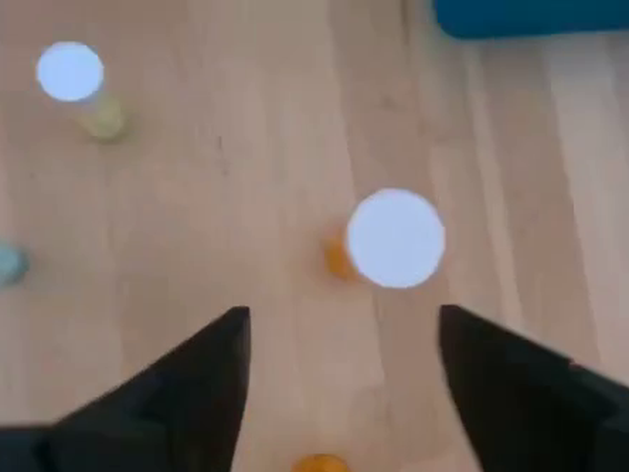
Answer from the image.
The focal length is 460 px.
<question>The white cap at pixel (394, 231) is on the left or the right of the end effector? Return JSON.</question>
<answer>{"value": "right"}</answer>
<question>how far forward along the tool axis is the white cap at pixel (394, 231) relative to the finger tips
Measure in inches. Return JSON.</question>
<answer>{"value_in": 3.8}</answer>
